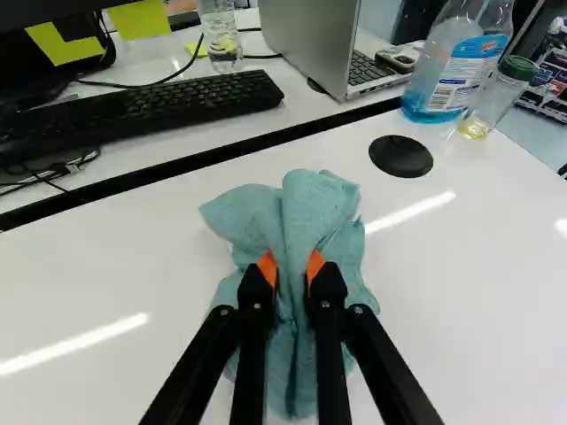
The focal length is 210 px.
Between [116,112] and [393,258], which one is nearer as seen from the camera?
[393,258]

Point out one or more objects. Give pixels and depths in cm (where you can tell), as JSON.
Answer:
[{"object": "bunched green towel", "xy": [306, 207]}, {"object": "laptop", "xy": [309, 45], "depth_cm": 36.3}, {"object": "spray bottle", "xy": [453, 70], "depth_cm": 27.9}, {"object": "small green-capped bottle", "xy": [500, 93], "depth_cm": 27.5}, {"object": "keyboard", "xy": [177, 102], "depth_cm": 32.3}]

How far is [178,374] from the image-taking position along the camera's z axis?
91 mm

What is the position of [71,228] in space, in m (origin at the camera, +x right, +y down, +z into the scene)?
(-0.263, 0.010, 0.247)

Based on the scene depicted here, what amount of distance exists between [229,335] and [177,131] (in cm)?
33.2

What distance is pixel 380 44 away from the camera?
476mm

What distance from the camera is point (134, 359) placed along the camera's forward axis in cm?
17.9

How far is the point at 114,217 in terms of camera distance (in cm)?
25.6

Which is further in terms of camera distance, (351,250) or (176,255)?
(176,255)

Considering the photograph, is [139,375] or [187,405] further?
[139,375]

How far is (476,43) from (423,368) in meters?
0.38

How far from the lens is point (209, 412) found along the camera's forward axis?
0.16 metres

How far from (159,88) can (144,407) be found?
0.43 meters

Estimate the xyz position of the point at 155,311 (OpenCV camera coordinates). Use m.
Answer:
(-0.130, 0.087, 0.200)

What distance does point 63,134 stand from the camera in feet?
0.92

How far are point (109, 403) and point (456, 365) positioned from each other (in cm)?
28.9

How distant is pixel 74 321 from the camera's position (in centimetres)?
19.4

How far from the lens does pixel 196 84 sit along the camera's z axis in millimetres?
362
